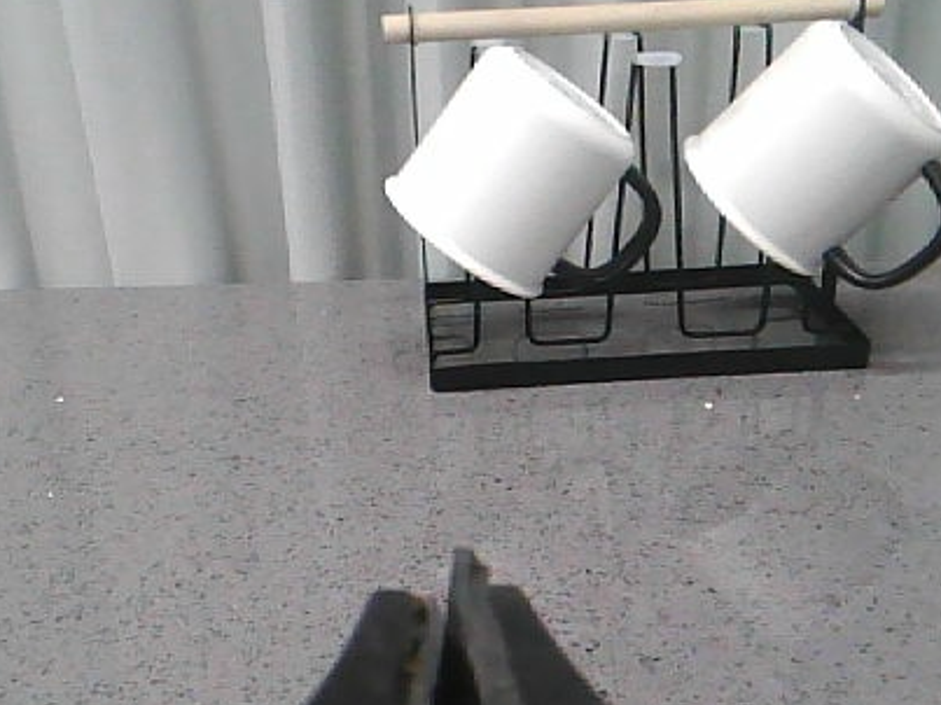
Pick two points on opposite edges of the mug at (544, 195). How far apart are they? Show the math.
Physical size: about 12.3 cm
Edge pixels: (440, 117), (634, 263)
Size in the image = sqrt((634 - 440)^2 + (263 - 117)^2) = 243 px
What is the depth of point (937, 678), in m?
0.376
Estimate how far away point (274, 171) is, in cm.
75.2
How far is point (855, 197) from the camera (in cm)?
53.0
